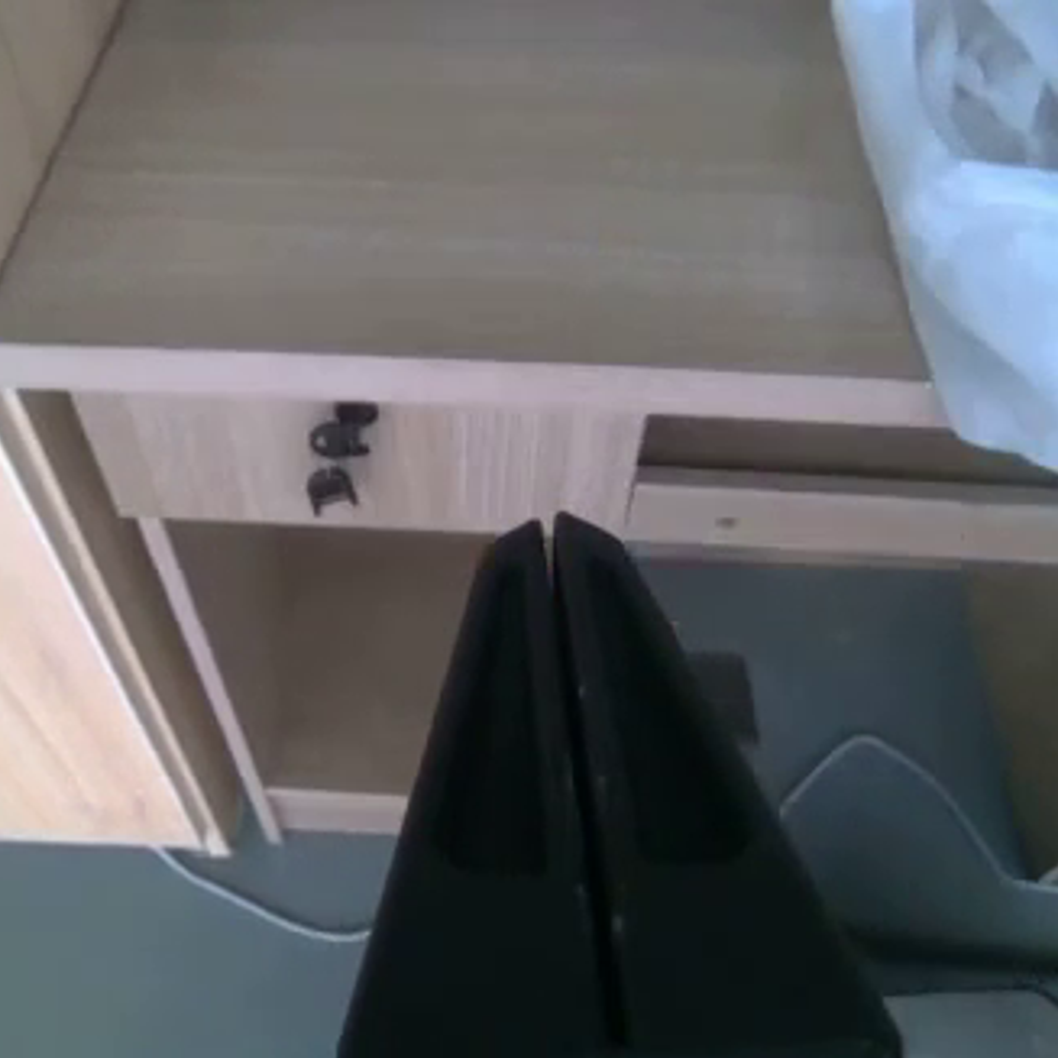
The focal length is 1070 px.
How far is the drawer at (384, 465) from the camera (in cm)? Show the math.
Real size ≈ 29.3 cm
Edges: (99, 454), (633, 475)
Size in the image = √((633 − 99)² + (475 − 454)²) = 534 px
Distance = focal length × real size ÷ size in the image = 1070 × 29.3 ÷ 534 = 58.7 cm
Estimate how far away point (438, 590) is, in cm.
115.9
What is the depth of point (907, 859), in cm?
112.6
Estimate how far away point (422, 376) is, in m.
0.503
